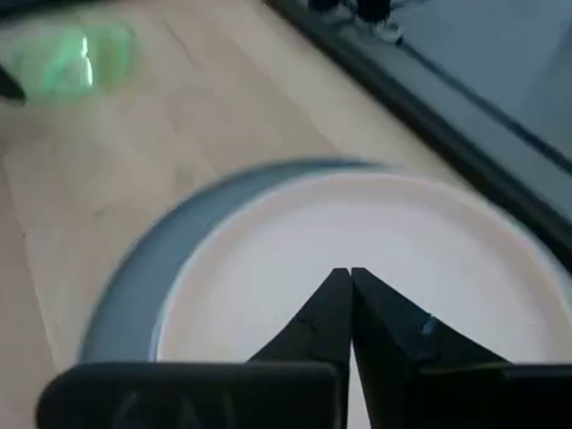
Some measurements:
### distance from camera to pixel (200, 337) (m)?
About 0.188 m from the camera.

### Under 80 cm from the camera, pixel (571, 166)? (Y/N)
N.

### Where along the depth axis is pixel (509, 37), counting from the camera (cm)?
Around 197.7 cm.

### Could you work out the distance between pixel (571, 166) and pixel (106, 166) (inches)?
Somewhere around 66.8 in.

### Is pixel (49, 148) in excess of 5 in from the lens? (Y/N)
Y.

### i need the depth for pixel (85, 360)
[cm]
That's 21.2 cm.

